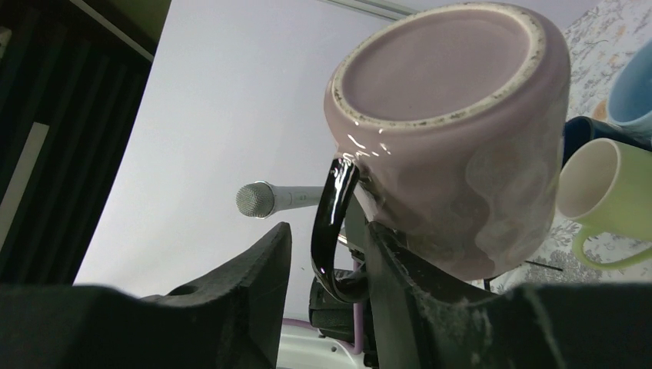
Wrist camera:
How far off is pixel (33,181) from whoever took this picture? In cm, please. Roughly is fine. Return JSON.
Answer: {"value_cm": 216}
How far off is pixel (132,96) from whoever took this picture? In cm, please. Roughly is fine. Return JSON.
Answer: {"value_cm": 232}
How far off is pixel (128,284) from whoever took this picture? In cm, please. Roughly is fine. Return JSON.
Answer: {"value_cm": 83}
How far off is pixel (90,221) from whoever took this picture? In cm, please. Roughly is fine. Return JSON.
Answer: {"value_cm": 227}
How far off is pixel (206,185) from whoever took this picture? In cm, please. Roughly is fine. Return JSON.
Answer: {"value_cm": 83}
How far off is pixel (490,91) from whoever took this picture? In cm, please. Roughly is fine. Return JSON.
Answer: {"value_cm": 10}
